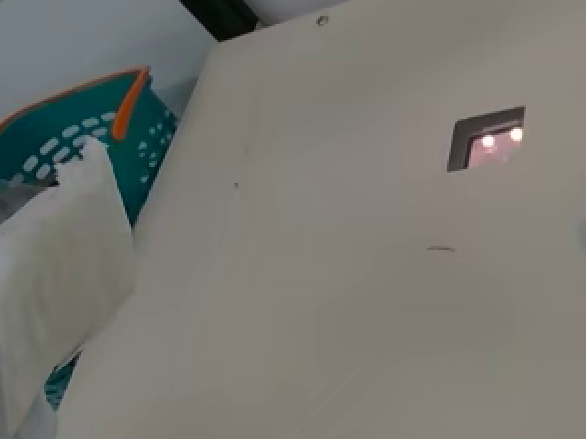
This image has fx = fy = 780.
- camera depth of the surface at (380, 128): 67.2 centimeters.
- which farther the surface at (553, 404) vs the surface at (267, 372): The surface at (267, 372).
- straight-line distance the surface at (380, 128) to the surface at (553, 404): 30.3 centimeters.
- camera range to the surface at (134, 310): 74.9 centimeters.
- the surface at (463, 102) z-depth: 62.5 centimeters.
